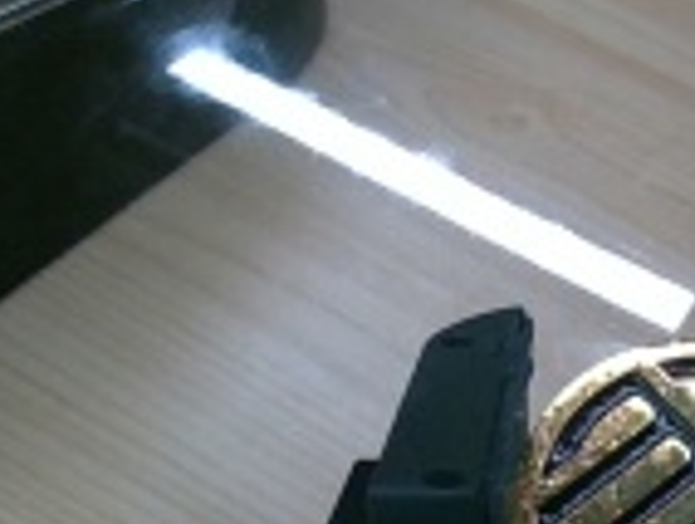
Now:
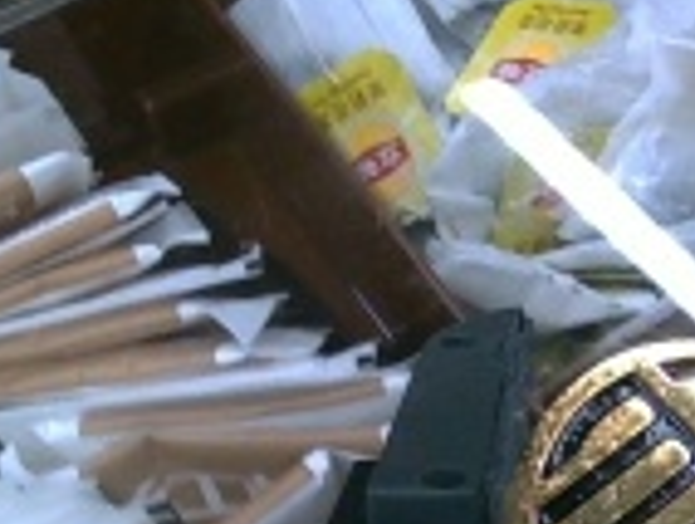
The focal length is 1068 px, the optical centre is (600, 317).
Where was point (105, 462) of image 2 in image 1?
out of view
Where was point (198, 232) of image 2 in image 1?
out of view
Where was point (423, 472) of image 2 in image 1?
on the gripper
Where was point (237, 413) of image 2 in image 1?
out of view
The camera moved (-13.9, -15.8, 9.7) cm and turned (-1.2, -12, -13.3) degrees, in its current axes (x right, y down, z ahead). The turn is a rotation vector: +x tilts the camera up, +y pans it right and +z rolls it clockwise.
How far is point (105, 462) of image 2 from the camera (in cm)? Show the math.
In image 1: out of view, so can't triangulate
Depth ≈ 14.7 cm
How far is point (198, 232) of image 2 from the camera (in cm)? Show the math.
In image 1: out of view, so can't triangulate
Depth ≈ 18.9 cm
